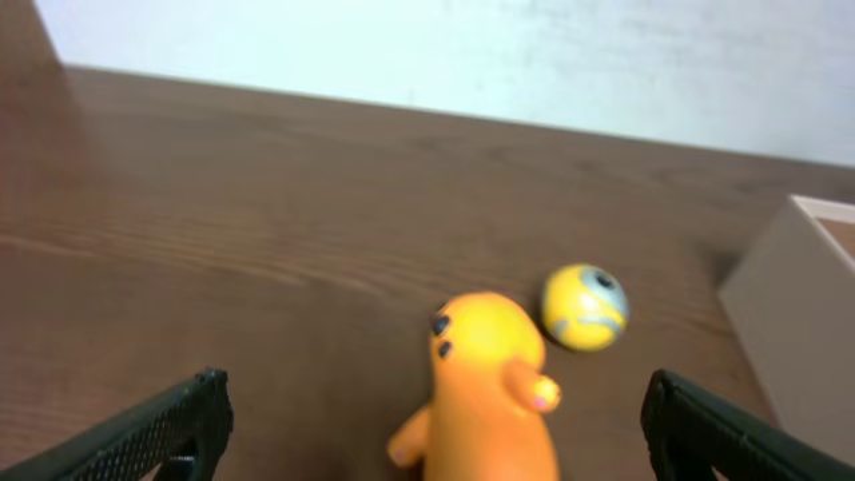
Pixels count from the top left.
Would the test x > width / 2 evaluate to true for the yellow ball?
yes
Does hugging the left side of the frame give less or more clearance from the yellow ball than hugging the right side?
more
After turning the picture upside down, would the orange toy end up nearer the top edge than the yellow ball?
yes
